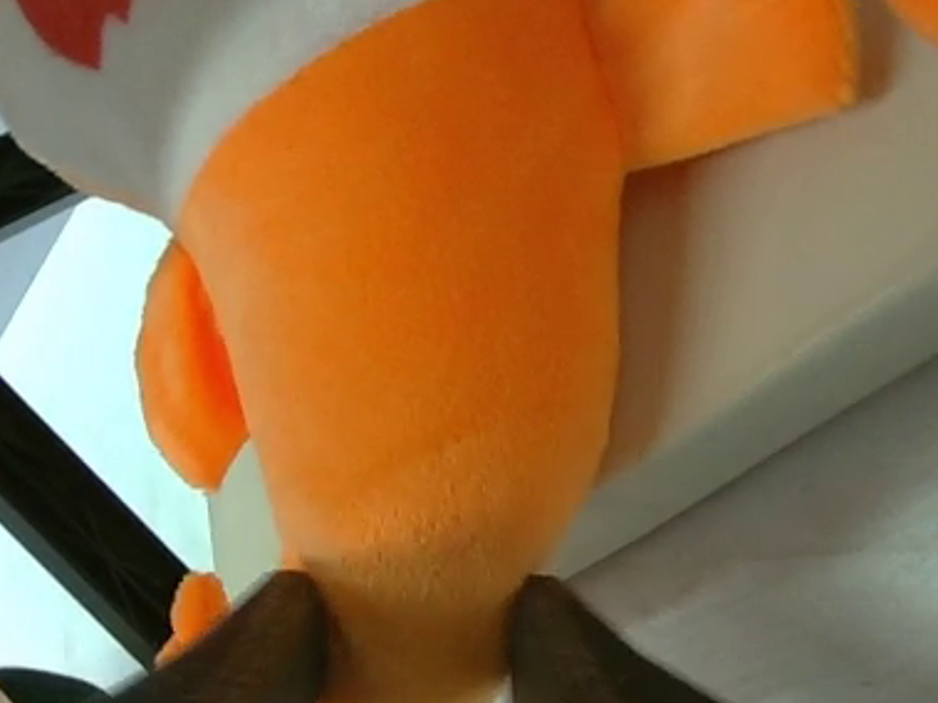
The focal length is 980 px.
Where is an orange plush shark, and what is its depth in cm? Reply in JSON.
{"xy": [379, 90], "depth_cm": 12.7}
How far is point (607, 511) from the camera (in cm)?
16.5
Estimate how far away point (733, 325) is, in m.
0.143
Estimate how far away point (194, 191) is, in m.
0.144
